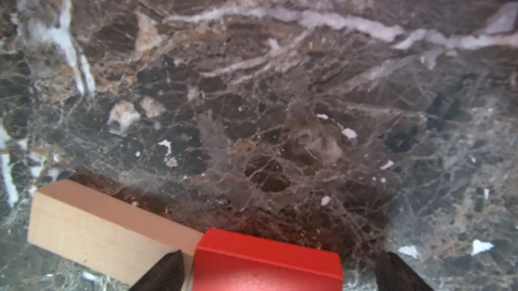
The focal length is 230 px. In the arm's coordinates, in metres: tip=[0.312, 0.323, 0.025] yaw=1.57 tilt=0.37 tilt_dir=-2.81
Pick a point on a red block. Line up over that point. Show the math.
Red block: pixel (271, 285)
Going straight down, the gripper lands at: (279, 263)
Offset right in the image ≈ -0.003 m
Offset up in the image ≈ -0.007 m
Image right, in the arm's axes = (cos(yaw), sin(yaw)) = (cos(1.57), sin(1.57)) = (0.001, 1.000)
Image up, in the arm's axes = (-sin(yaw), cos(yaw)) = (-1.000, 0.001)
Move = offset right · image right + offset up · image up = -0.003 · (0.001, 1.000) + (-0.007) · (-1.000, 0.001) = (0.007, -0.003) m
Goal = tip + move = (0.312, 0.323) + (0.007, -0.003) = (0.319, 0.320) m
Distance to move = √(0.007² + (-0.003)²) = 0.008 m
Lined up before moving (within 0.02 m)? 0.008 < 0.02, so yes
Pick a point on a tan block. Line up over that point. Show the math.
Tan block: pixel (90, 227)
Going straight down, the gripper lands at: (279, 263)
Offset right in the image ≈ -0.080 m
Offset up in the image ≈ 0.012 m
Image right, in the arm's axes = (cos(yaw), sin(yaw)) = (cos(1.57), sin(1.57)) = (0.001, 1.000)
Image up, in the arm's axes = (-sin(yaw), cos(yaw)) = (-1.000, 0.001)
Move = offset right · image right + offset up · image up = -0.080 · (0.001, 1.000) + 0.012 · (-1.000, 0.001) = (-0.012, -0.080) m
Goal = tip + move = (0.312, 0.323) + (-0.012, -0.080) = (0.300, 0.243) m
Distance to move = √((-0.012)² + (-0.080)²) = 0.081 m
Lined up before moving (within 0.02 m)? 0.081 ≥ 0.02, so no
